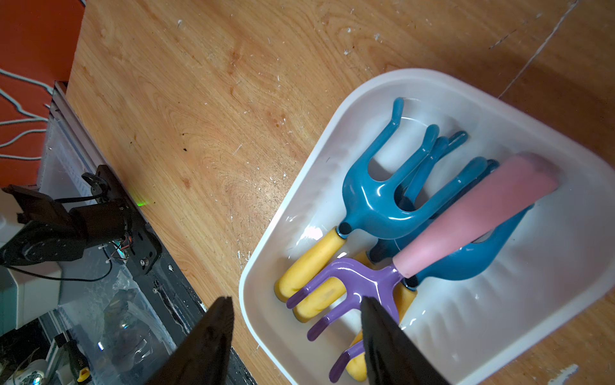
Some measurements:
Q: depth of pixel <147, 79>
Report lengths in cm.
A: Measured from the camera, pixel <147, 79> is 32.4 centimetres away.
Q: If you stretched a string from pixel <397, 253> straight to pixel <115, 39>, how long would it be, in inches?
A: Measured point to point, pixel <397, 253> and pixel <115, 39> are 19.4 inches apart.
